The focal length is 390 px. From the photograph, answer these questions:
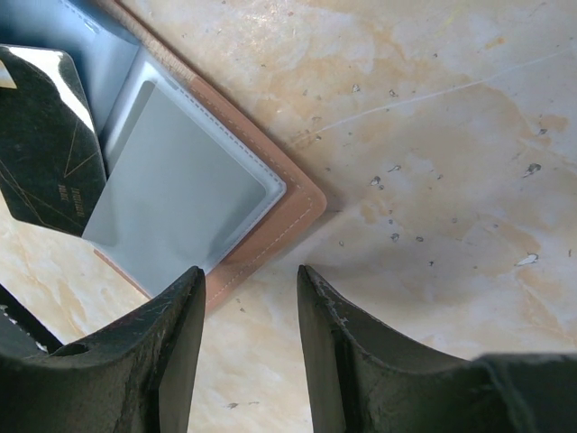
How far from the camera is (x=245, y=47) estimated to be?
4.48 inches

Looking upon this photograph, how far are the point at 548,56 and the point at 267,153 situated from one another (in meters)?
0.08

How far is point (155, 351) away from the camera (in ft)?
0.25

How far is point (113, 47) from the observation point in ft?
0.37

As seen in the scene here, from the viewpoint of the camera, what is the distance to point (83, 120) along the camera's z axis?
5.00 inches

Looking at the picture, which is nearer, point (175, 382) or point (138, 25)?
point (175, 382)

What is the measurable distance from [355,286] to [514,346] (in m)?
0.06

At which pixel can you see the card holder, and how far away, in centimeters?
[190, 195], 13.5 centimeters

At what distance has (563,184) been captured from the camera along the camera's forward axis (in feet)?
0.36

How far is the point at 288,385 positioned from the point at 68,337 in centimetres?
14.0

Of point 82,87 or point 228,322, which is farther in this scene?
point 228,322

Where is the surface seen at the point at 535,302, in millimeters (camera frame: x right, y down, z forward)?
(80, 28, 130)

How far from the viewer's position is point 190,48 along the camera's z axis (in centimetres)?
11.8

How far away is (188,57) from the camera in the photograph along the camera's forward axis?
0.393 ft

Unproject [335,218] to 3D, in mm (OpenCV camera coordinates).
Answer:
(16, 1, 135)

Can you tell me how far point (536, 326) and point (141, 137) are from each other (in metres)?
0.15

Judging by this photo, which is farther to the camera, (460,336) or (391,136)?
(460,336)

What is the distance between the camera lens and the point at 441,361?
0.07m
